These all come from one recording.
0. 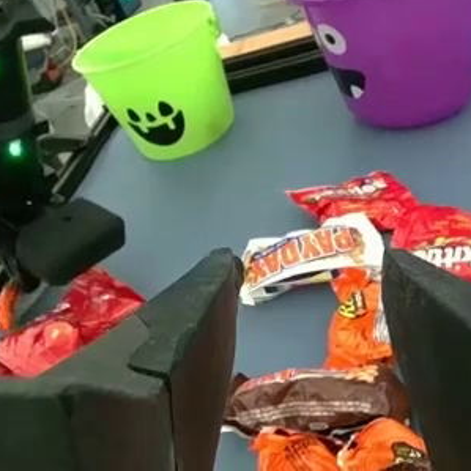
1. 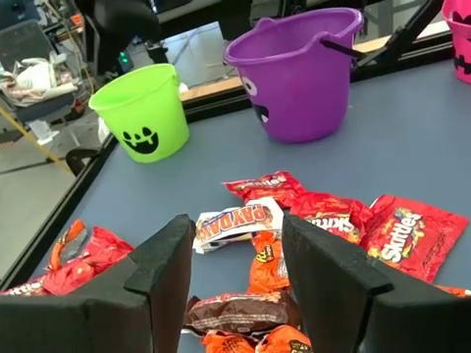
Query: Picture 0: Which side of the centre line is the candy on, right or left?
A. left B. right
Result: B.
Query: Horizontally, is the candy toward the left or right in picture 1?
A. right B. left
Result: A.
